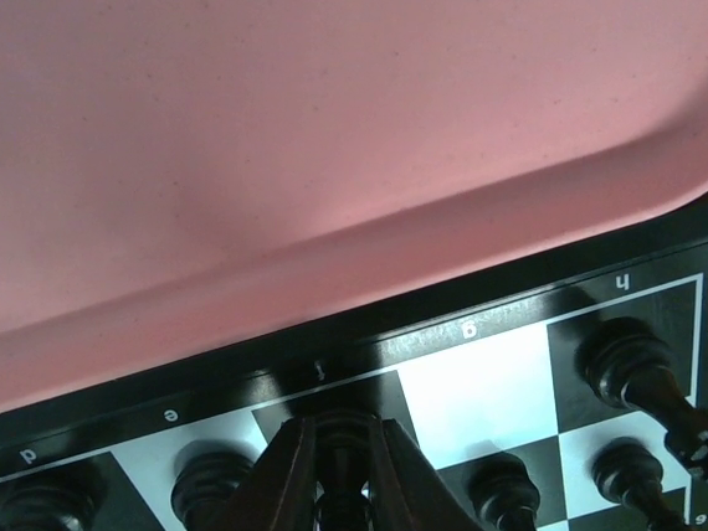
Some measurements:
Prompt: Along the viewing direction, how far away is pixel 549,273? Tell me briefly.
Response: Looks like 9.5 cm.

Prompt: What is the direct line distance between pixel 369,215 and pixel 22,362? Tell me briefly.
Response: I'd say 7.8 cm.

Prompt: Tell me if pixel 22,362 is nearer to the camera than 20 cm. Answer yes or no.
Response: Yes

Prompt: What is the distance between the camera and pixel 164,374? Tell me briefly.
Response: About 9.5 cm from the camera.

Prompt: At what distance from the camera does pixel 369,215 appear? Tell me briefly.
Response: Pixel 369,215 sits about 9.9 cm away.

